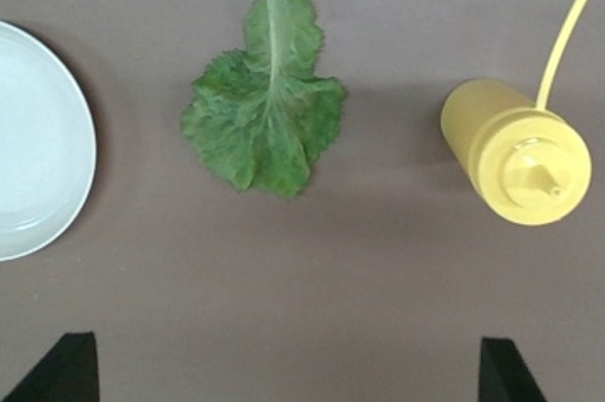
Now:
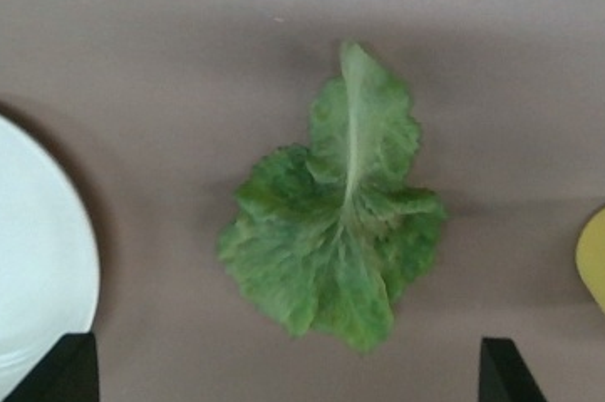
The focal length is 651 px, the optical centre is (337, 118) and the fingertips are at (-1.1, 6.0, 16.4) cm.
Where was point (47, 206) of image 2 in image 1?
[58, 103]
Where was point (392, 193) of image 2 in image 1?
[305, 79]
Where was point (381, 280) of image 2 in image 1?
[299, 143]
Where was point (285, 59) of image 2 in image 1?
out of view
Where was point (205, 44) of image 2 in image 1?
out of view
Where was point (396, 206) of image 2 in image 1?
[306, 86]
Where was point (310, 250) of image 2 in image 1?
[248, 121]
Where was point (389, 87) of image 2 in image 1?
out of view
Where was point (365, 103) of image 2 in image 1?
[279, 10]
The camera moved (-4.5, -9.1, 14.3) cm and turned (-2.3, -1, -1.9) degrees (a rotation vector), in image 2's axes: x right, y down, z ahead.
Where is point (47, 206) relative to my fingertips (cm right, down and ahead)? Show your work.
Match in image 1: (58, 103)
Lens distortion: small
Without the rotation = (58, 103) rotated by (2.3, 1, 1.9) degrees = (72, 68)
Parallax in y = 68 - 206 = -138 px
Pixels from centre = 68 - 118 = -50 px
Depth = (focal length * move down - pixels from centre * move ahead) / parallax = (651 * (-9.1) - (-50) * 14.3) / (-138) = (-5924.1 - (-715)) / (-138) = -5209.1 / (-138) = 37.7 cm
Right of the camera = (x - centre x) * depth / focal length = (47 - 337) * 37.7 / 651 = -16.8 cm
Down from the camera = (y - centre y) * depth / focal length = (206 - 118) * 37.7 / 651 = 5.1 cm
Offset = (right, down, depth) - fingertips = (-16.8, 5.1, 37.7) - (-1.1, 6.0, 16.4) = (-15.7, -0.9, 21.3) cm
Is that point where the fingertips would close? no
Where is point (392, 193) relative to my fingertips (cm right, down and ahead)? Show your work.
Match in image 1: (305, 79)
Lens distortion: small
Without the rotation = (305, 79) rotated by (2.3, 1, 1.9) degrees = (318, 52)
Parallax in y = 52 - 193 = -141 px
Pixels from centre = 52 - 118 = -66 px
Depth = (focal length * move down - pixels from centre * move ahead) / parallax = (651 * (-9.1) - (-66) * 14.3) / (-141) = (-5924.1 - (-943.8)) / (-141) = -4980.3 / (-141) = 35.3 cm
Right of the camera = (x - centre x) * depth / focal length = (392 - 337) * 35.3 / 651 = 3.0 cm
Down from the camera = (y - centre y) * depth / focal length = (193 - 118) * 35.3 / 651 = 4.1 cm
Offset = (right, down, depth) - fingertips = (3.0, 4.1, 35.3) - (-1.1, 6.0, 16.4) = (4.1, -1.9, 18.9) cm
Is that point where the fingertips would close? no
